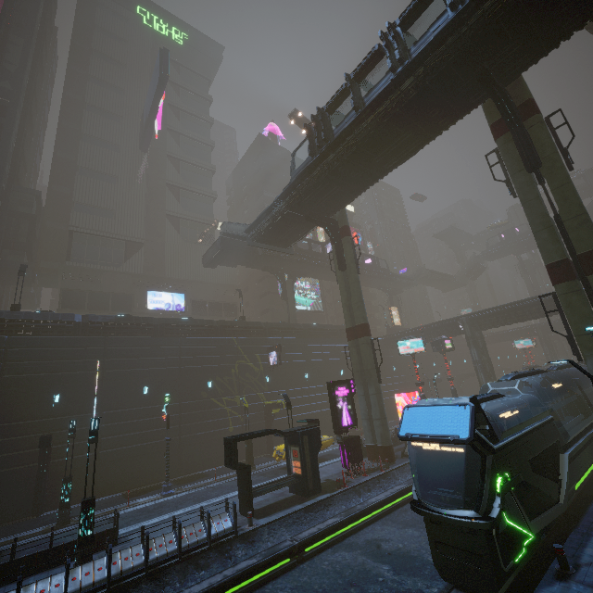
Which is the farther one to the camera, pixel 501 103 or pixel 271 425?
pixel 271 425

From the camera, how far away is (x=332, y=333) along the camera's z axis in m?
42.0

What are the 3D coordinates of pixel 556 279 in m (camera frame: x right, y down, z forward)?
(12.70, -0.84, 14.48)

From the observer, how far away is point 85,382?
23.2m

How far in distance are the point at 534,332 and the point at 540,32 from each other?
186 feet

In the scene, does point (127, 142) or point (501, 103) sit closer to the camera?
point (501, 103)

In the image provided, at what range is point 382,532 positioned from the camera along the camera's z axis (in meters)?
14.0

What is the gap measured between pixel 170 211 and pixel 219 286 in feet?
47.7

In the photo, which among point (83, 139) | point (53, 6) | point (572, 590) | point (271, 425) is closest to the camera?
point (572, 590)

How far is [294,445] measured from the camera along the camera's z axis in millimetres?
17875

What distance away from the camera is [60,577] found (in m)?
10.1

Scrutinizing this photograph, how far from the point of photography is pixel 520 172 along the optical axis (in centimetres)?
1611

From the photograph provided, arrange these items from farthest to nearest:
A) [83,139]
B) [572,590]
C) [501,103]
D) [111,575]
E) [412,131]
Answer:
[83,139] > [412,131] > [501,103] > [111,575] > [572,590]

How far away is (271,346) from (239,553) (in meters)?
21.1

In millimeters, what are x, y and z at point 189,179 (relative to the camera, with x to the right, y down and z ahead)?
(-19378, -21223, 53688)

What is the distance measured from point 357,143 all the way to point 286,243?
523 inches

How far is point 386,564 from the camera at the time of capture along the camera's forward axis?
11.5m

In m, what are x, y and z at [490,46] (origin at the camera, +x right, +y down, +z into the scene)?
(9.27, -11.93, 14.16)

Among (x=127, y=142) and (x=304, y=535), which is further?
(x=127, y=142)

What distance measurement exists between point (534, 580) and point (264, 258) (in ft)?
118

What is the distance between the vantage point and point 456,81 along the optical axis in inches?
615

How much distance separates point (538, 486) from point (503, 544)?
2800 mm

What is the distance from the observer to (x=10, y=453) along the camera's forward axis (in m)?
19.7
